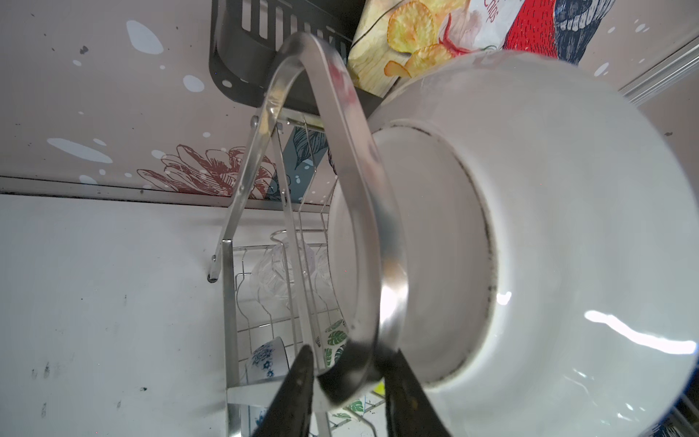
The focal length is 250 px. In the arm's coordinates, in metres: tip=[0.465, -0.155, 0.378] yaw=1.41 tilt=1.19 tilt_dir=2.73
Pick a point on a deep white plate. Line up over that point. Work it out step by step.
Deep white plate: pixel (576, 349)
Going straight down, the gripper lands at: (346, 355)
Offset right in the image ≈ 0.049 m
Offset up in the image ≈ -0.003 m
Image right, in the arm's axes = (cos(yaw), sin(yaw)) = (cos(1.41), sin(1.41)) = (0.160, 0.987)
Image up, in the arm's axes = (-sin(yaw), cos(yaw)) = (-0.987, 0.160)
Move = offset right × image right + offset up × image up = 0.049 × (0.160, 0.987) + (-0.003) × (-0.987, 0.160) = (0.011, 0.048) m
Goal = tip + move = (0.465, -0.155) + (0.011, 0.048) = (0.476, -0.107) m
Distance to move = √(0.011² + 0.048²) = 0.049 m
Lined up before moving (within 0.02 m)? 0.049 ≥ 0.02, so no
